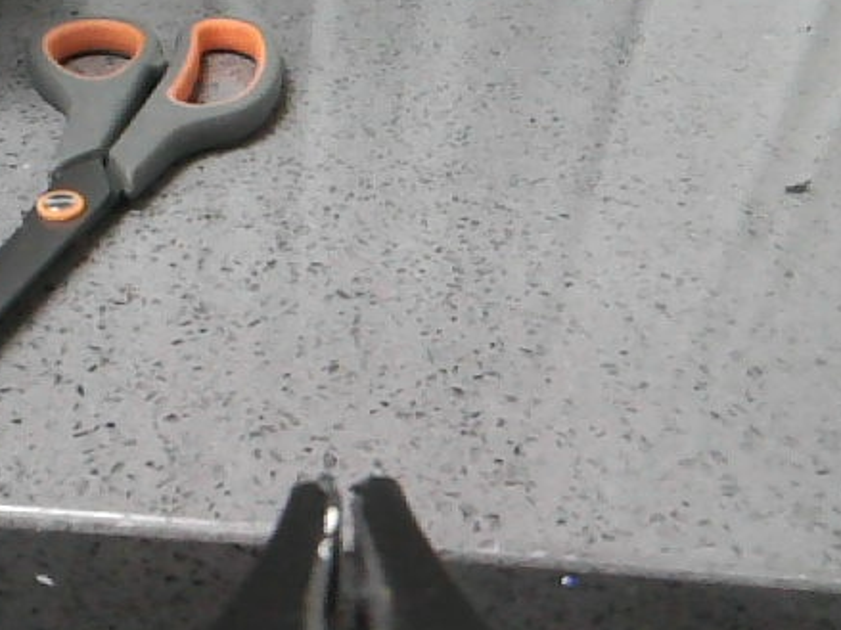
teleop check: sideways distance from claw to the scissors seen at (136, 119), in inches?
left: 2.2 inches
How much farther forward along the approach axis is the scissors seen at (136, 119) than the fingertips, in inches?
6.3 inches
